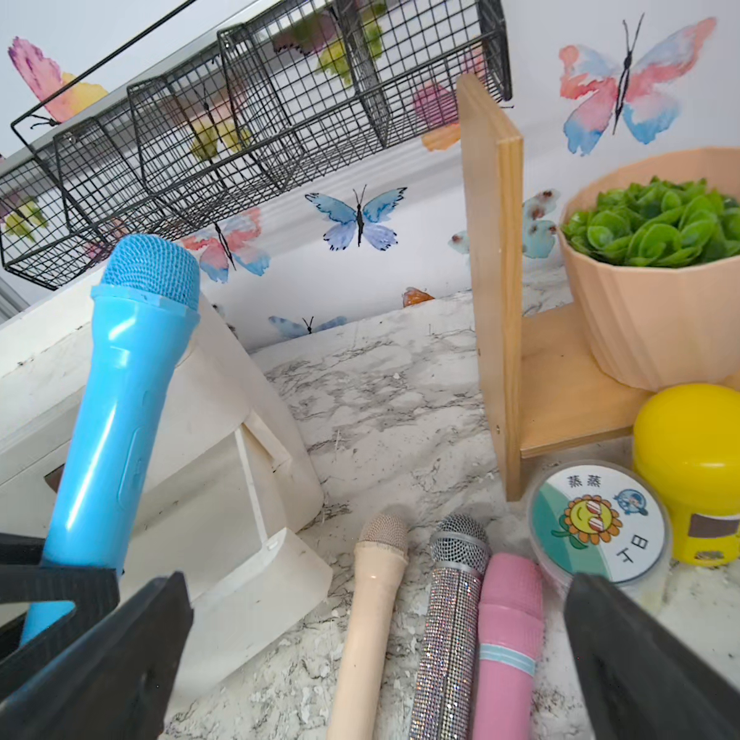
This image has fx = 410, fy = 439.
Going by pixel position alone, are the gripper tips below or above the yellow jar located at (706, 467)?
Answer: Below
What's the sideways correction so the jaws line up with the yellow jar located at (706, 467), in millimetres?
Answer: 198 mm right
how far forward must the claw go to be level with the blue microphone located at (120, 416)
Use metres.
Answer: 0.097 m
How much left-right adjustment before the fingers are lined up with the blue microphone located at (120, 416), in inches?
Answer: 4.5 in left
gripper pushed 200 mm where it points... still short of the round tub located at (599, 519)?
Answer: No
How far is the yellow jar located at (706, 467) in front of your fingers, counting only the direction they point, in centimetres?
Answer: 13.1 cm
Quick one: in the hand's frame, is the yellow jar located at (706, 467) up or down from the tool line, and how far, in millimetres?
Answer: 69 mm down
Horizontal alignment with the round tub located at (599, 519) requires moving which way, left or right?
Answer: Right
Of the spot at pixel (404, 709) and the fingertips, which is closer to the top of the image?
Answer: The fingertips
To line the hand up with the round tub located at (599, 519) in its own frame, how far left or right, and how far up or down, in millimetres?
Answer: 152 mm right / 116 mm down
